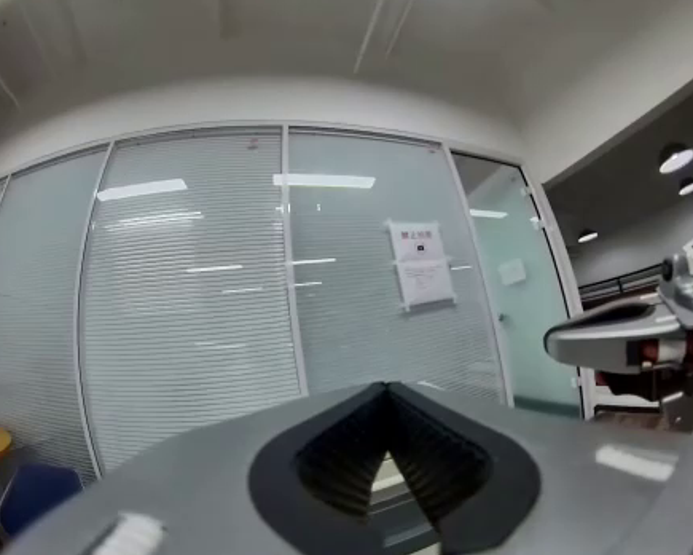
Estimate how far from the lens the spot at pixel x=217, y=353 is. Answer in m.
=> approx. 0.923 m
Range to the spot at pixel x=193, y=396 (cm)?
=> approx. 85.8 cm
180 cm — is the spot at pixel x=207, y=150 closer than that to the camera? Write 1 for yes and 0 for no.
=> 1
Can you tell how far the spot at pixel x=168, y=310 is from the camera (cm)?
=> approx. 91.7 cm
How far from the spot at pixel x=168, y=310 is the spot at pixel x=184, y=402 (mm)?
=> approx. 389 mm
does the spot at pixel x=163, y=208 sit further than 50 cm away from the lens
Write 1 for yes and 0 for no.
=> 1
